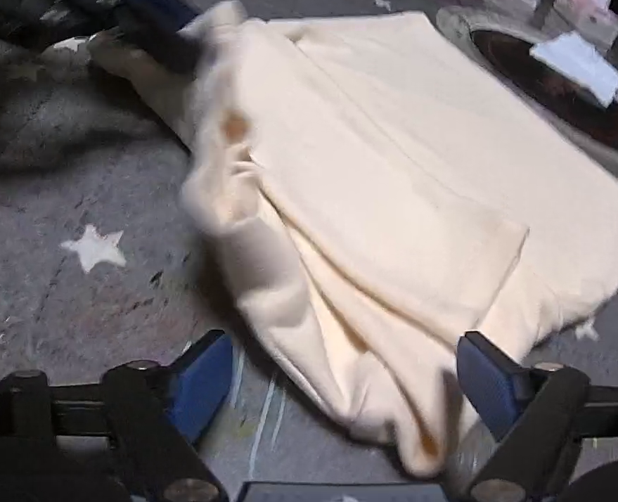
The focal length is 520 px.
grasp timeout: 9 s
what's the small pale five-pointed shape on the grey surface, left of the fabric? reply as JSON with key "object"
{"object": "star"}

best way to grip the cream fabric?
pinch a loose fold or edge gently

Next, the distance between the spot at (145,43) and the spot at (353,107). Measure in inches. Tell me briefly.
Approximately 4.9in.

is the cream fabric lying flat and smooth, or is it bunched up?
bunched and partly folded

If you measured straight from the spot at (510,451) to the spot seen at (14,213) with a ruler, what would you get? Measure in inches. Answer in a sentence.
I get 7.5in.

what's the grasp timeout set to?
The grasp timeout is set to 9 s.

Which is the closer of the two, the spot seen at (14,213) or the spot at (39,398)? Answer in a sentence.
It looks like the spot at (39,398) is nearer.

